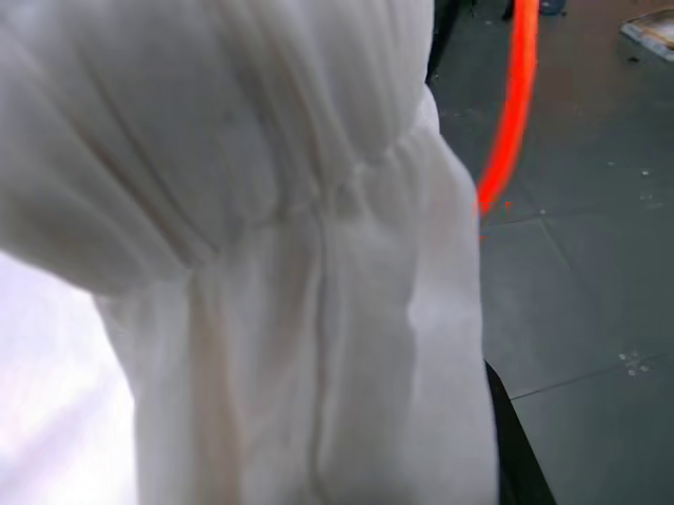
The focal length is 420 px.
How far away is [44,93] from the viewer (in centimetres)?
10.8

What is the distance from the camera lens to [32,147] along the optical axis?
0.355 ft

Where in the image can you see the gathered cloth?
(262, 263)

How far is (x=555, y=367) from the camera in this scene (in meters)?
0.960

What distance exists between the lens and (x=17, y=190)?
0.108m
